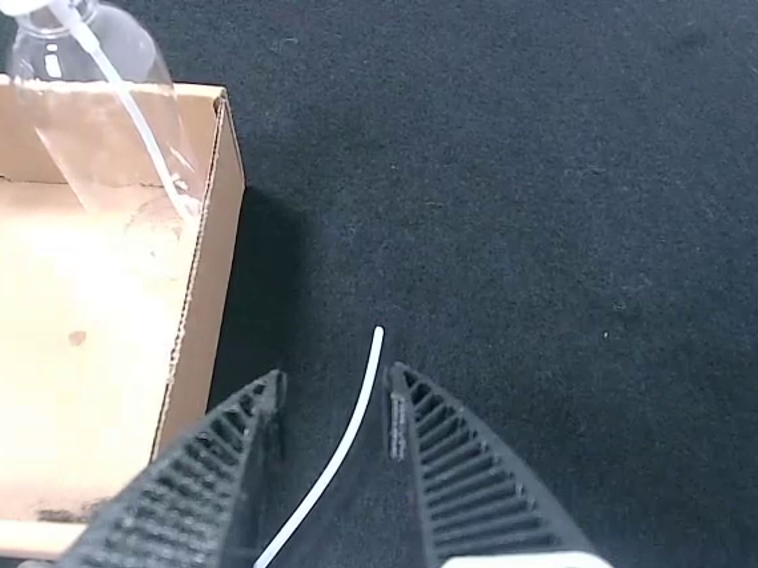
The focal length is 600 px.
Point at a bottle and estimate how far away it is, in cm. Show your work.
Pixel: (87, 72)
Edges: (36, 131), (172, 85)
Span in pixels = sqrt((172 - 36)^2 + (131 - 85)^2) = 144 px
Real span ≈ 3.9 cm
Distance = focal length * real span / span in pixels = 600 * 3.9 / 144 = 16.2 cm
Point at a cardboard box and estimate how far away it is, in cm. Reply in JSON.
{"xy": [72, 359], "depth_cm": 21.9}
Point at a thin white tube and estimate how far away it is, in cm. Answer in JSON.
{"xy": [351, 432], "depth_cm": 20.3}
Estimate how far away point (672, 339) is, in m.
0.21
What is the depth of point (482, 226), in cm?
23.9
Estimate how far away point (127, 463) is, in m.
0.20
